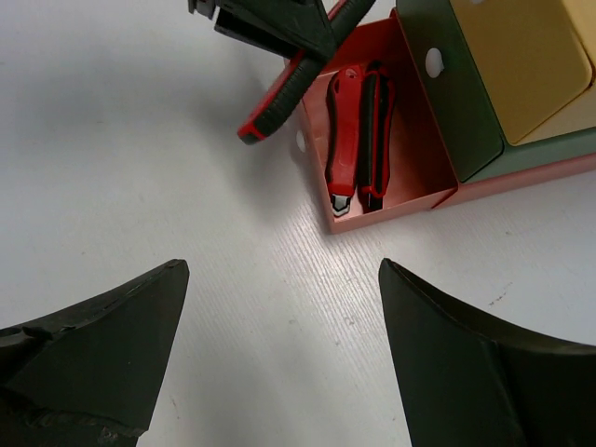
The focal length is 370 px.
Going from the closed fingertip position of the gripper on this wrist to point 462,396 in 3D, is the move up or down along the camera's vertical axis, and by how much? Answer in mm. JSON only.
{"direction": "down", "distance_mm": 19}

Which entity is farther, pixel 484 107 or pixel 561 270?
pixel 561 270

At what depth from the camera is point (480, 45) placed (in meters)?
0.227

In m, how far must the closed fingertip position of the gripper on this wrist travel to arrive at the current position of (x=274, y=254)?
0.213

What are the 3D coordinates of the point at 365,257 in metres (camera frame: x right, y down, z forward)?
(0.066, 0.028, 0.360)

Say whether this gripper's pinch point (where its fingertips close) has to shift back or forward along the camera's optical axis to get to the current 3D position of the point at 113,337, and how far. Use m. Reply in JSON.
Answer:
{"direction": "back", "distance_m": 0.058}

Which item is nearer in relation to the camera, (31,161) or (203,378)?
(203,378)

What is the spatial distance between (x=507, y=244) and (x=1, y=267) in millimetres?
505

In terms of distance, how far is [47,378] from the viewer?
6.8cm

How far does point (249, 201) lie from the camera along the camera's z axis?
374mm

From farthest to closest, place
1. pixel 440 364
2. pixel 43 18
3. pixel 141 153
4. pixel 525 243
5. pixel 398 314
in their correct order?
pixel 43 18 → pixel 141 153 → pixel 525 243 → pixel 398 314 → pixel 440 364

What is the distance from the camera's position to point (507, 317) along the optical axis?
34.6cm

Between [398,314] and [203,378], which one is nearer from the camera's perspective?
[398,314]

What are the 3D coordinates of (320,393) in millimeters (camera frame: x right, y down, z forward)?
(21, 150, 332)

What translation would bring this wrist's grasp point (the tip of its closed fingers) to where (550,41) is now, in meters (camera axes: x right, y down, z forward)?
(0.130, -0.108, 0.027)

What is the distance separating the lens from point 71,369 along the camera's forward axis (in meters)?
0.075

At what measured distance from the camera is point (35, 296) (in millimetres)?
353

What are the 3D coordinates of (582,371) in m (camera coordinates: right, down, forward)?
(0.036, 0.018, 0.045)

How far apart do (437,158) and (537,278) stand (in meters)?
0.154

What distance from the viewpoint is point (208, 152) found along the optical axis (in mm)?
386

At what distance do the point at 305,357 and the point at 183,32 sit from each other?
0.384 metres

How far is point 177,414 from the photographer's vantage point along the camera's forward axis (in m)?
0.328

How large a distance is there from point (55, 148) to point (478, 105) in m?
0.409

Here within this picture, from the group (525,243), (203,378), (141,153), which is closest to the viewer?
(203,378)

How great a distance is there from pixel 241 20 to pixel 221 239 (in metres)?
0.197

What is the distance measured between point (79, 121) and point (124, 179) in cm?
8.9

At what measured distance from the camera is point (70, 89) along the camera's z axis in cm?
40.5
